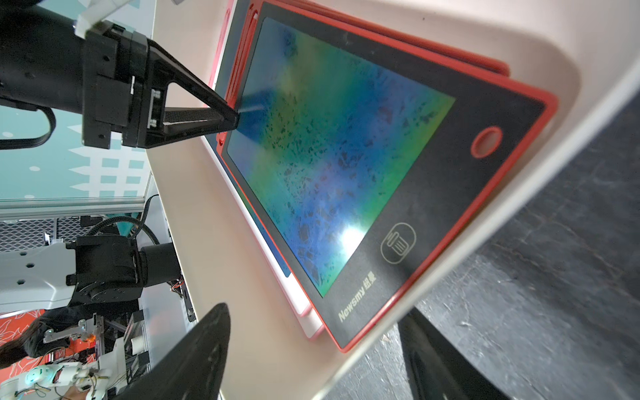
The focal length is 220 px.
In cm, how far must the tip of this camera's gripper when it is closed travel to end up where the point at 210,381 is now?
4.3

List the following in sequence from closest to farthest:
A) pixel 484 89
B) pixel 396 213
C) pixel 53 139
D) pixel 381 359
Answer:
pixel 484 89, pixel 396 213, pixel 381 359, pixel 53 139

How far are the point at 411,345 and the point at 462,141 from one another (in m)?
0.074

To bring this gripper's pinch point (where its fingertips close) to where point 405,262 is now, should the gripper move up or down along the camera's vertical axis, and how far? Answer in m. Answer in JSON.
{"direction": "up", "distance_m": 0.022}

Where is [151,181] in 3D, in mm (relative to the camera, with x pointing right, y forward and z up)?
(-445, 609, 32)

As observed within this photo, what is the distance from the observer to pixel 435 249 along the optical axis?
0.092 m

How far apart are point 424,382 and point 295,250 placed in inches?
3.85

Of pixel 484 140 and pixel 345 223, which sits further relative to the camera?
pixel 345 223

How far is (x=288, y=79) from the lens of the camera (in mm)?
160

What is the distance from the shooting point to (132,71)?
0.497 ft

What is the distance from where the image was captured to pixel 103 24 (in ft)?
0.465

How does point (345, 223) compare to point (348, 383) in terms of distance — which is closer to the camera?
point (345, 223)

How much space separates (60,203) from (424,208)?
2.723 ft

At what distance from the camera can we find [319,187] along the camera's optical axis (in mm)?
140

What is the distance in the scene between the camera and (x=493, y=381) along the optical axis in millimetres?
111

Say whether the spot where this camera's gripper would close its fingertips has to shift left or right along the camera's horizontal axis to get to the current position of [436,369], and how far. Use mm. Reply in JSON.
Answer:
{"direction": "right", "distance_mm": 36}

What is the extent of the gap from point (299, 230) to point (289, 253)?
2.0 cm

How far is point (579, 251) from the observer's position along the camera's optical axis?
3.59 inches

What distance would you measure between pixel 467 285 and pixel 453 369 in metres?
0.070

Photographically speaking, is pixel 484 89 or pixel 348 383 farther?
pixel 348 383

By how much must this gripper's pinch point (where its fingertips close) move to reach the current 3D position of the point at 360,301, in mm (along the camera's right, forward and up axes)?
(24, 24, -2)

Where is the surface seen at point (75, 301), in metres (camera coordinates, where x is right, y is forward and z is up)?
(-0.308, 0.288, -0.129)

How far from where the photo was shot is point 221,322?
8.9 cm

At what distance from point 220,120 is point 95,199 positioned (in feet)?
2.152

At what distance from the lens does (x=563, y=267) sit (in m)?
0.094

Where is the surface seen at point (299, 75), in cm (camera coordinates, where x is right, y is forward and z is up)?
(-1.0, 15.0, 7.5)

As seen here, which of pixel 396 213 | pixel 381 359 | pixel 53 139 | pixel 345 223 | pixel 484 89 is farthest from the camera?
pixel 53 139
